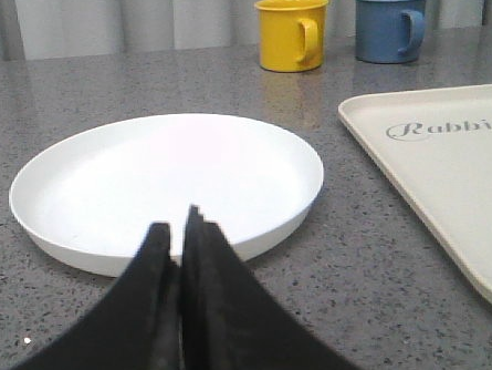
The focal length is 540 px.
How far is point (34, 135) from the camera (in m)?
0.465
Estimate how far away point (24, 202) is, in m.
0.314
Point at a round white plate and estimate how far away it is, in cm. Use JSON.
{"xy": [165, 184], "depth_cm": 35.4}
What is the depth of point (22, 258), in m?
0.289
